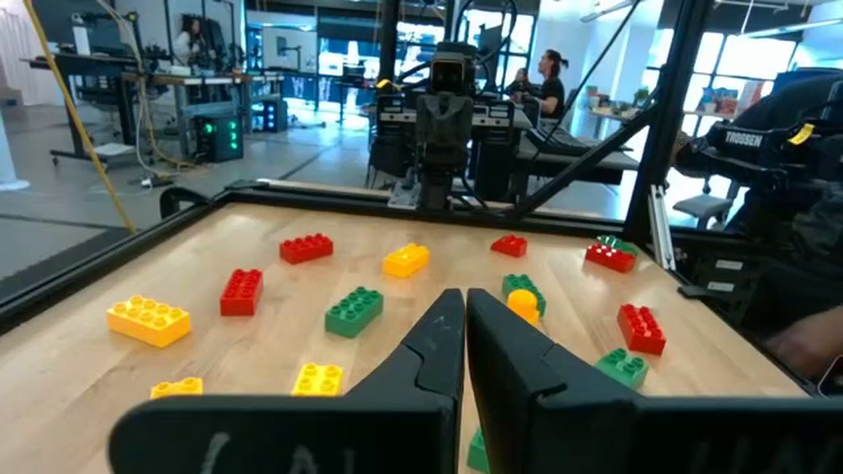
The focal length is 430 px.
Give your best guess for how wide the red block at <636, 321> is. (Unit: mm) 37mm
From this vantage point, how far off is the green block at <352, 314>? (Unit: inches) 16.5in
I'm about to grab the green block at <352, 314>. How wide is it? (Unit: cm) 3.5cm
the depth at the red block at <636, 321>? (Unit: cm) 45.3cm
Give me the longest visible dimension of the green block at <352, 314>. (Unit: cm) 6.2cm
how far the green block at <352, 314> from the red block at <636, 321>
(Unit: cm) 30.0cm
